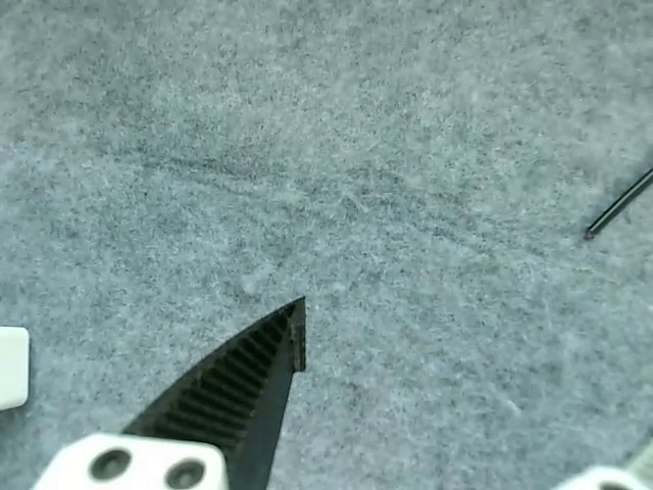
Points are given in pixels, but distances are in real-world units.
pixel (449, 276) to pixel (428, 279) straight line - 0.8 cm
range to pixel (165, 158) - 18.1 cm
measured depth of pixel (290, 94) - 17.9 cm
